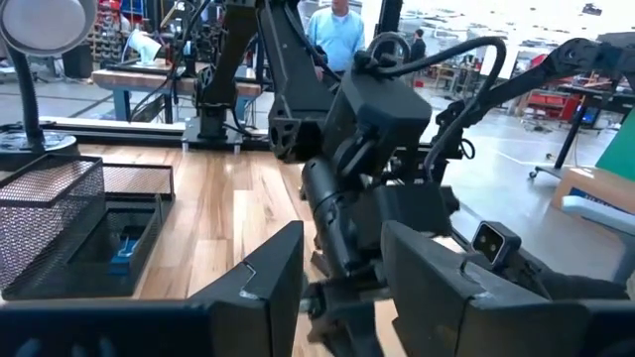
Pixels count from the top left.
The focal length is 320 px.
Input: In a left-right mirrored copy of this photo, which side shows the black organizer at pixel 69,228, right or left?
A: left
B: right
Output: B: right
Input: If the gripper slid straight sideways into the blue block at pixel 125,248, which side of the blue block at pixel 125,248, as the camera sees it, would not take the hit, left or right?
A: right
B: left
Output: B: left
